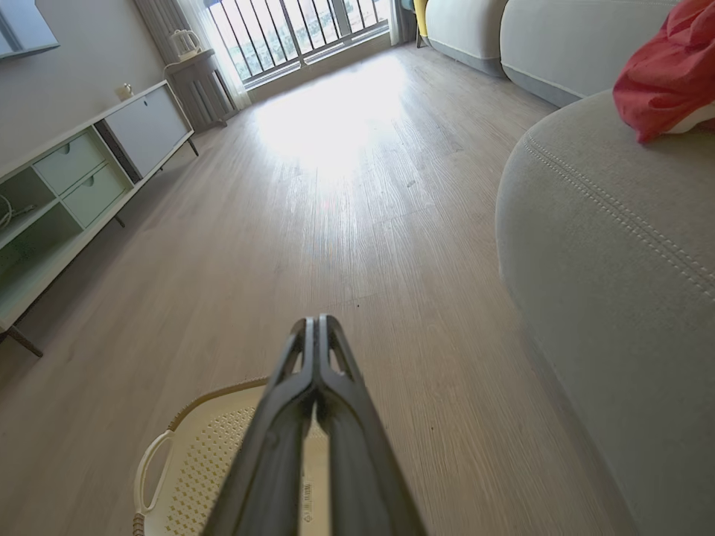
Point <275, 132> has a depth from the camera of 228 centimetres.
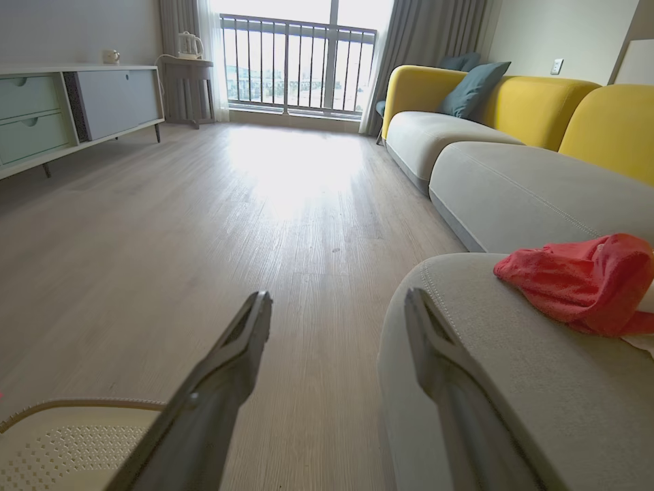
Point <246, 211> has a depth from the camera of 149 centimetres.
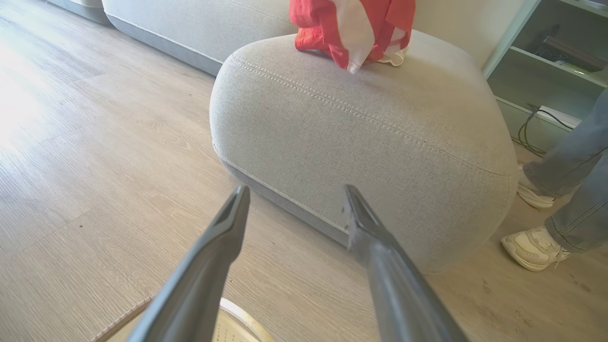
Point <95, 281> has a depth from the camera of 40 centimetres.
